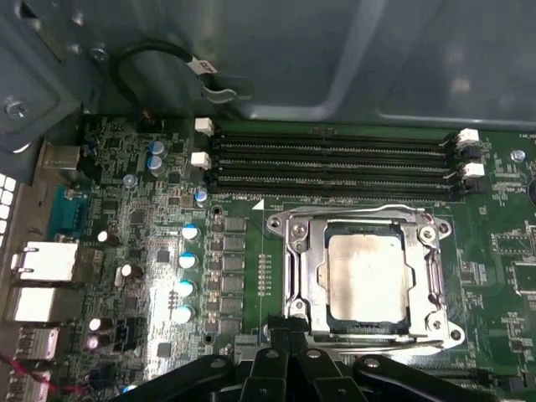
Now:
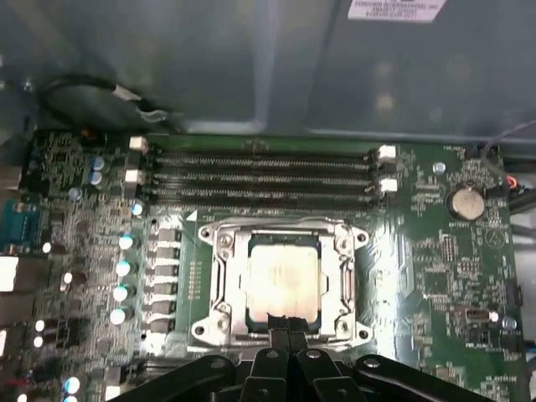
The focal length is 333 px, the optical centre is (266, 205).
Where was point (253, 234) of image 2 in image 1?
[329, 224]
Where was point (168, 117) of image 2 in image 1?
[234, 99]
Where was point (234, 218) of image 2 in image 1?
[305, 207]
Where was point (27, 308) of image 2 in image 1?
[77, 306]
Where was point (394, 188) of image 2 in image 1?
[481, 173]
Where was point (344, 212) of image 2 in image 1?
[422, 201]
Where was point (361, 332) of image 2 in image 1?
[453, 332]
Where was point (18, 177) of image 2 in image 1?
[75, 158]
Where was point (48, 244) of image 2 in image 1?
[104, 233]
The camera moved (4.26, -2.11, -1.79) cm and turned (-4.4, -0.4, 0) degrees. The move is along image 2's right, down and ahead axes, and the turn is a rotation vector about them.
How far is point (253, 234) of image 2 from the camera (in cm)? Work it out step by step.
In image 1: (329, 224)
Lens distortion: small
With the camera's turn undone = (329, 224) rotated by (4.4, 0.4, 0) degrees = (331, 198)
Disparity in x = 331 - 253 = 78 px
Pixels from centre = 331 - 266 = 65 px
Depth = (focal length * move right - pixels from centre * move ahead) / disparity = (333 * 4.26 - 65 * (-1.79)) / 78 = (1418.58 - (-116.35)) / 78 = 1534.93 / 78 = 19.7 cm
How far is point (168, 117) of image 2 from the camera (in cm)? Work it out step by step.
In image 1: (234, 99)
Lens distortion: small
With the camera's turn undone = (234, 99) rotated by (4.4, 0.4, 0) degrees = (235, 70)
Disparity in x = 235 - 168 = 67 px
Pixels from centre = 235 - 266 = -31 px
Depth = (focal length * move right - pixels from centre * move ahead) / disparity = (333 * 4.26 - (-31) * (-1.79)) / 67 = (1418.58 - 55.49) / 67 = 1363.09 / 67 = 20.3 cm
